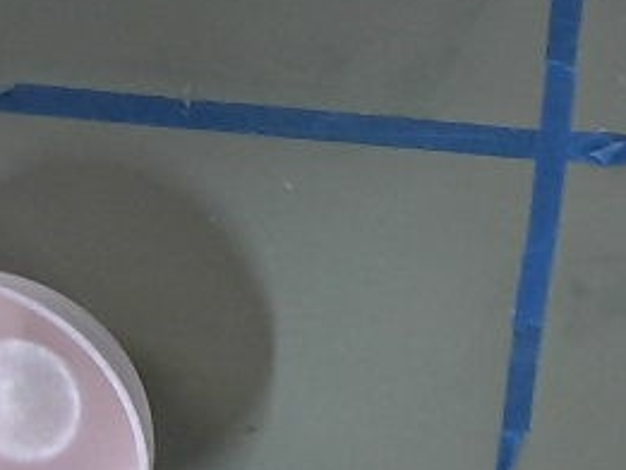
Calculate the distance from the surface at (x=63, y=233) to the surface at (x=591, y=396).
18.6 centimetres
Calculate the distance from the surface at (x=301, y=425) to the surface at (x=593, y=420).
10.2 centimetres
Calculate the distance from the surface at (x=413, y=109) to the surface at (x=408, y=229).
3.9 centimetres
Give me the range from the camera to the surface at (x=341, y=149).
36.4 centimetres
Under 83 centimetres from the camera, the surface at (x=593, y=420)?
Yes
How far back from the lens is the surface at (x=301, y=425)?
38.9 centimetres
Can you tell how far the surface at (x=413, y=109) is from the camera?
35.8 centimetres
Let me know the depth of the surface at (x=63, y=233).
38.4 centimetres
